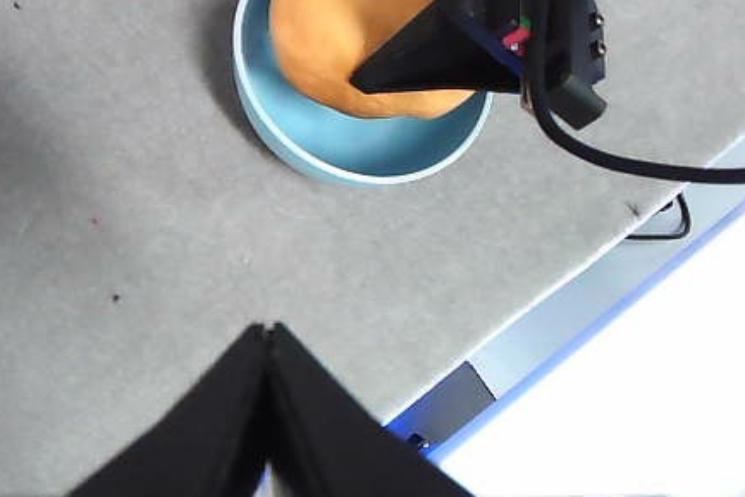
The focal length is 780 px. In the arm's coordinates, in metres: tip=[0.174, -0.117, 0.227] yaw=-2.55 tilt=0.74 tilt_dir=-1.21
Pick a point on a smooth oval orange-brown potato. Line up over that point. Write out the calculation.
Smooth oval orange-brown potato: at (339, 6)
Going straight down, the gripper lands at: (165, 444)
Gap right in the image ≈ 0.055 m
Gap up in the image ≈ 0.159 m
Image right, in the arm's axes = (cos(yaw), sin(yaw)) = (cos(-2.55), sin(-2.55)) = (-0.830, -0.558)
Image up, in the arm's axes = (-sin(yaw), cos(yaw)) = (0.558, -0.830)
Move = gap right · image right + gap up · image up = 0.055 · (-0.830, -0.558) + 0.159 · (0.558, -0.830) = (0.043, -0.163) m
Target = tip + move = (0.174, -0.117) + (0.043, -0.163) = (0.217, -0.280) m
Length of the move = √(0.043² + (-0.163)²) = 0.169 m
Already lined up (within 0.02 m)? 0.169 ≥ 0.02, so no
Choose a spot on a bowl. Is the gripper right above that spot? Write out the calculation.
Bowl: at (334, 147)
Going straight down, the gripper lands at: (165, 444)
Gap right in the image ≈ 0.076 m
Gap up in the image ≈ 0.136 m
Image right, in the arm's axes = (cos(yaw), sin(yaw)) = (cos(-2.55), sin(-2.55)) = (-0.830, -0.558)
Image up, in the arm's axes = (-sin(yaw), cos(yaw)) = (0.558, -0.830)
Move = gap right · image right + gap up · image up = 0.076 · (-0.830, -0.558) + 0.136 · (0.558, -0.830) = (0.013, -0.155) m
Target = tip + move = (0.174, -0.117) + (0.013, -0.155) = (0.187, -0.272) m
Length of the move = √(0.013² + (-0.155)²) = 0.156 m
Lined up (within 0.02 m)? 0.156 ≥ 0.02, so no
